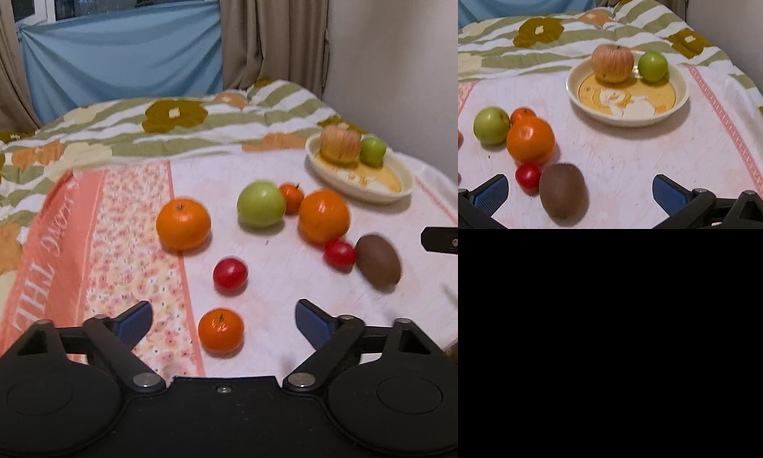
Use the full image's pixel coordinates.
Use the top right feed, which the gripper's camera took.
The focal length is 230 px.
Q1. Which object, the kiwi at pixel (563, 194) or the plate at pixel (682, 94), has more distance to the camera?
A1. the plate

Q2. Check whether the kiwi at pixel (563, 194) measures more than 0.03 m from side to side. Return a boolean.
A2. True

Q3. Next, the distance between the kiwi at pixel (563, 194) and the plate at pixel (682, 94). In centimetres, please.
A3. Estimated: 23.6 cm.

